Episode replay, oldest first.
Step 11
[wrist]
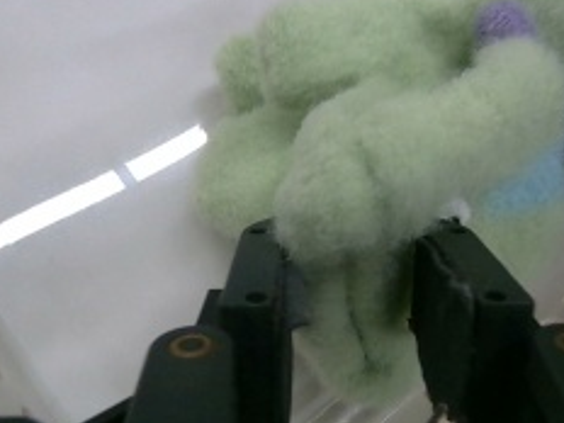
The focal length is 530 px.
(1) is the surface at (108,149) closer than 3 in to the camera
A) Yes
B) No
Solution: B
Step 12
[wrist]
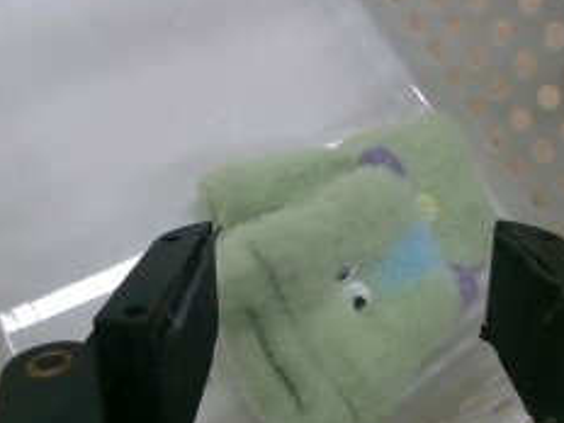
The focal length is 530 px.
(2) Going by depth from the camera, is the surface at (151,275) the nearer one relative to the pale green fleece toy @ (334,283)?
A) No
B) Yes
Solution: B
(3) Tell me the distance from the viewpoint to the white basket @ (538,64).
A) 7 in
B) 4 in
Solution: A
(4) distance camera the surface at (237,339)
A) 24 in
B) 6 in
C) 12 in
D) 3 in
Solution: B
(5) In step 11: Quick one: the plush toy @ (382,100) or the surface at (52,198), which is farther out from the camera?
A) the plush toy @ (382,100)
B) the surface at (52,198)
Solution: B
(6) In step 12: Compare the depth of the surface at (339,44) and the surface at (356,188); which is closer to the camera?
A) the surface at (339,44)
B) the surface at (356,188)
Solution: B
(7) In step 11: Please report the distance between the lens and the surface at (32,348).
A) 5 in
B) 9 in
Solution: A
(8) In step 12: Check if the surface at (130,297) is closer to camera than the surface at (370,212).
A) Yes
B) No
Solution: A
